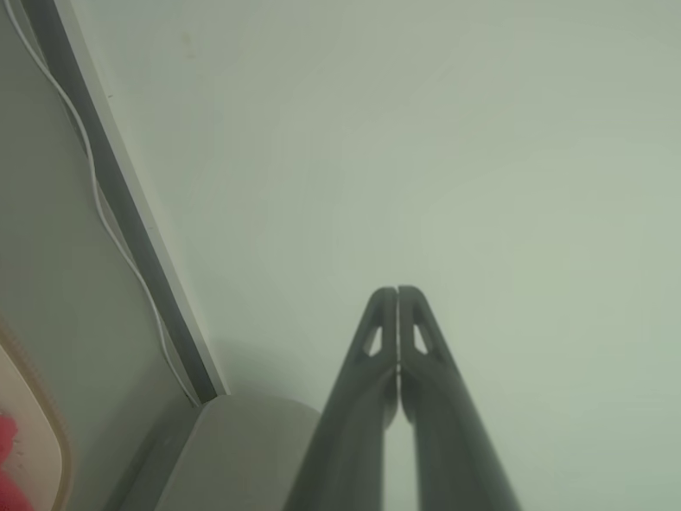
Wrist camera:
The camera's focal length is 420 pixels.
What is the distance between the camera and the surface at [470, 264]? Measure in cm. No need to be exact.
68
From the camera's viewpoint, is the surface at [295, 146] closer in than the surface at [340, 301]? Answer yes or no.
Yes.
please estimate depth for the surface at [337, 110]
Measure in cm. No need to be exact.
60
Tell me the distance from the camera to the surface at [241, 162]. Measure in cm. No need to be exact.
67
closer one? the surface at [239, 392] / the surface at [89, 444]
surface at [89, 444]
